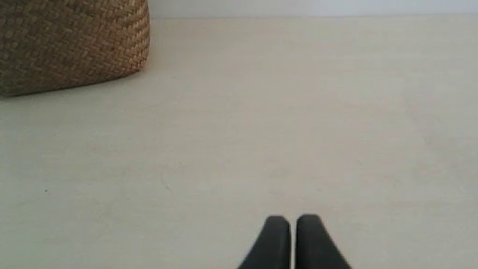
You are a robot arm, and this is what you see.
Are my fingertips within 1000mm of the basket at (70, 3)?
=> Yes.
